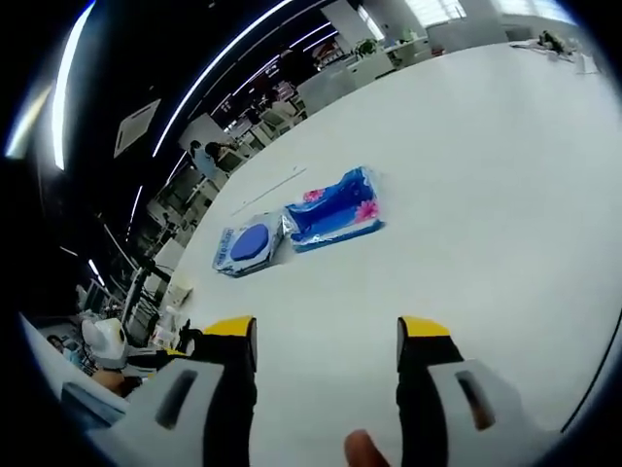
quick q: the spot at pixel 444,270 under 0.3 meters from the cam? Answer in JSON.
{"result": true}
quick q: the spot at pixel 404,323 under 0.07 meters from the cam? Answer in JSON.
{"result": false}
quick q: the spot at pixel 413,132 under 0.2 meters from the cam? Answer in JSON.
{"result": false}
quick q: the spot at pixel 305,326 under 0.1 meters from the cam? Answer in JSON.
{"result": false}
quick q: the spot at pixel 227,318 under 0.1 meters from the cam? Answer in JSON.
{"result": false}
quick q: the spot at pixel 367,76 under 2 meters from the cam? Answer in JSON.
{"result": false}
